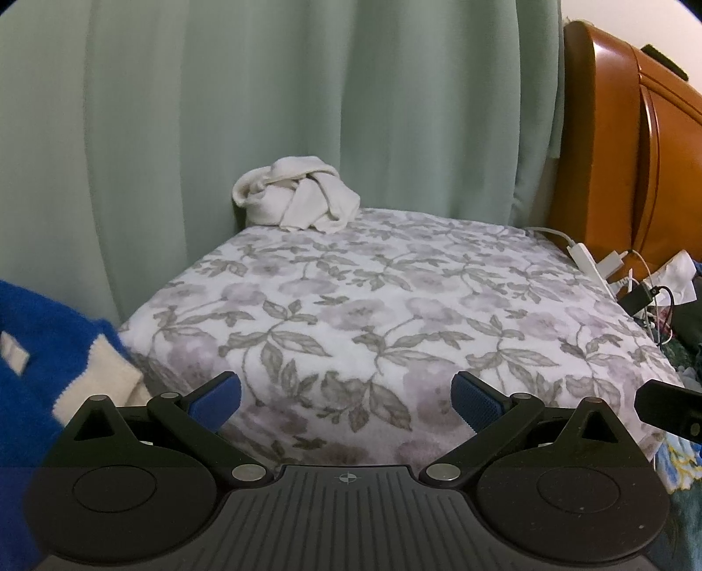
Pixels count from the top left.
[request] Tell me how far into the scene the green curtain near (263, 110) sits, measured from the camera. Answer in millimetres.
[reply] 638
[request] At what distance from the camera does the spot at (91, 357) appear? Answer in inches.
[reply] 9.3
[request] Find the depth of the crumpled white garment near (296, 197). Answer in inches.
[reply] 23.3
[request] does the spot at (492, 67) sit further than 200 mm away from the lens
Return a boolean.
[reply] True
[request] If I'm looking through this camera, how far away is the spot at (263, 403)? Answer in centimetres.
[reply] 25.1
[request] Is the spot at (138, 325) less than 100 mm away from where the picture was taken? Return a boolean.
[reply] False
